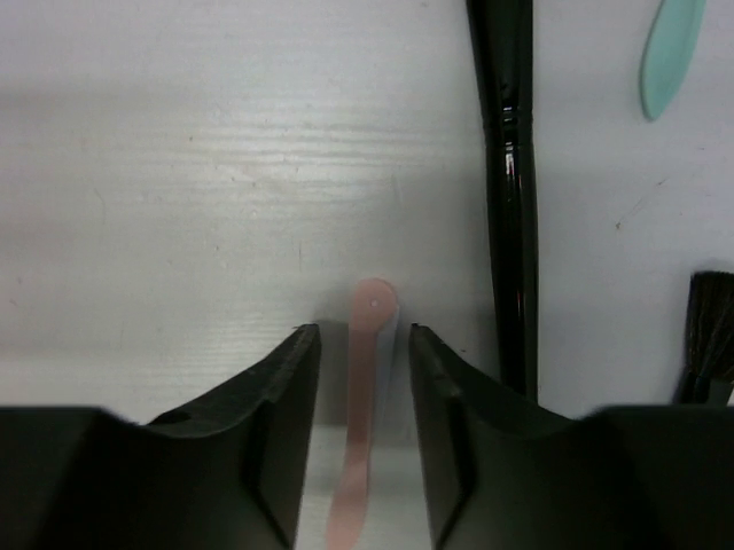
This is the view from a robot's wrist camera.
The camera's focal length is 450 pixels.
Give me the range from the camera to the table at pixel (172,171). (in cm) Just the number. 14.8
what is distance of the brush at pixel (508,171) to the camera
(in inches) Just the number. 5.3
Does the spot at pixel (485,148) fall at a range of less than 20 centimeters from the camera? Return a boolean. true
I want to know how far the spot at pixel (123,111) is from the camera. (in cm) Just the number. 14.5
